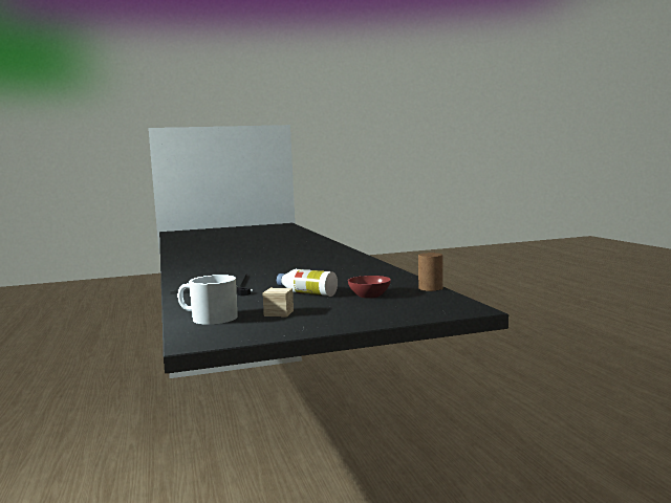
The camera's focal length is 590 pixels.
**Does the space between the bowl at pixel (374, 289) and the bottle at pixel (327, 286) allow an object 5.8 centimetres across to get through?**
no

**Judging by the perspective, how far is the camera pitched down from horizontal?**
9 deg

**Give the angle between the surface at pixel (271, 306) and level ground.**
90 deg

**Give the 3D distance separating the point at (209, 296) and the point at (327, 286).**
28.7 centimetres

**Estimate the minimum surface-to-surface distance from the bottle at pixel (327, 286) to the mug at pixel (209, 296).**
17.7 centimetres

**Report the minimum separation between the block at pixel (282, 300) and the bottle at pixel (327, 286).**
11.0 centimetres

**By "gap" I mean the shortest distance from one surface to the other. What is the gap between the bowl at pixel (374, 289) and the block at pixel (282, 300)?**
14.6 centimetres

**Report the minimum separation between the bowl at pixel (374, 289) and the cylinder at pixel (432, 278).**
7.6 centimetres

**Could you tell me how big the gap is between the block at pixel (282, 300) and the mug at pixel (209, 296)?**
5.2 centimetres

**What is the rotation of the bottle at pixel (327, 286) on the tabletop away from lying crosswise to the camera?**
31 deg

